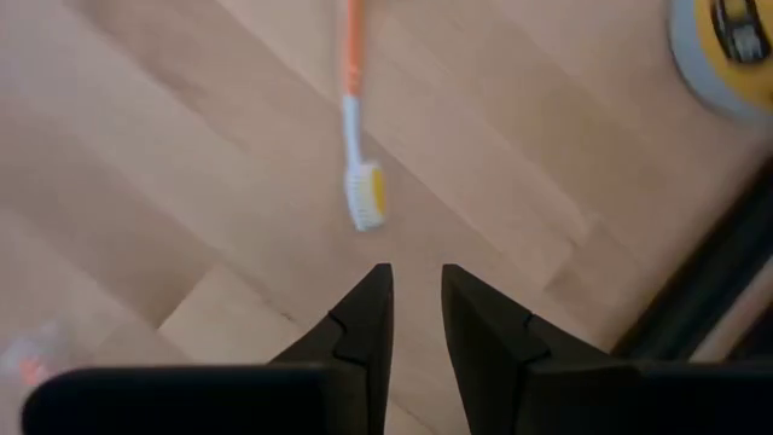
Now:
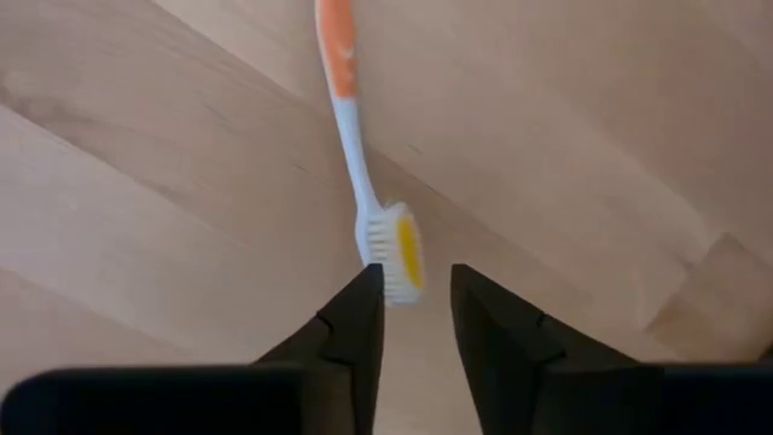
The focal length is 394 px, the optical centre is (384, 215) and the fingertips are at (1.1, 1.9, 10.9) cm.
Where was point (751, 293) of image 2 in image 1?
[620, 270]
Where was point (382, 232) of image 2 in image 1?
[361, 177]
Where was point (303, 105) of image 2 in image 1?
[323, 96]
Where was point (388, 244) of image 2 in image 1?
[364, 185]
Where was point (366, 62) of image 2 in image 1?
[369, 82]
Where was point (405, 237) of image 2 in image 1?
[376, 181]
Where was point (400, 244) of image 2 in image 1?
[372, 186]
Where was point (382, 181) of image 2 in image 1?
[367, 151]
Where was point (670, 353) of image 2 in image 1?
[564, 311]
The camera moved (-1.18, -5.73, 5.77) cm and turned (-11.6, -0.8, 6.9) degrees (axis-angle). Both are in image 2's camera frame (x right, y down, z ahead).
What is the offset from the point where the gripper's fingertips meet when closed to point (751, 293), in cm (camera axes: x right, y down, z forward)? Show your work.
In image 1: (620, 270)
Lens distortion: small
Corrected for the turn = (620, 270) rotated by (11.6, 0.8, -6.9) degrees = (628, 161)
Parallax in y = 161 - 293 = -132 px
Pixels from centre = 161 - 215 = -54 px
Depth = (focal length * move down - pixels from centre * move ahead) / parallax = (394 * (-5.73) - (-54) * 5.77) / (-132) = (-2257.62 - (-311.58)) / (-132) = -1946.04 / (-132) = 14.7 cm
Right of the camera ≈ 13.9 cm
Down from the camera ≈ 3.0 cm
From the fingertips = (right, down, depth) - fingertips = (13.9, 3.0, 14.7) - (1.1, 1.9, 10.9) = (12.8, 1.1, 3.8) cm
Is that point where the fingertips would close? no
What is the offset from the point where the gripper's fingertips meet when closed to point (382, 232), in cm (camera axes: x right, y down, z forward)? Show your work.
In image 1: (361, 177)
Lens distortion: small
Corrected for the turn = (361, 177) rotated by (11.6, 0.8, -6.9) degrees = (356, 97)
Parallax in y = 97 - 232 = -135 px
Pixels from centre = 97 - 215 = -118 px
Depth = (focal length * move down - pixels from centre * move ahead) / parallax = (394 * (-5.73) - (-118) * 5.77) / (-135) = (-2257.62 - (-680.86)) / (-135) = -1576.76 / (-135) = 11.7 cm
Right of the camera = (x - centre x) * depth / focal length = (382 - 384) * 11.7 / 394 = -0.1 cm
Down from the camera = (y - centre y) * depth / focal length = (232 - 215) * 11.7 / 394 = 0.5 cm
From the fingertips = (right, down, depth) - fingertips = (-0.1, 0.5, 11.7) - (1.1, 1.9, 10.9) = (-1.2, -1.4, 0.8) cm
Is that point where the fingertips would close? maybe
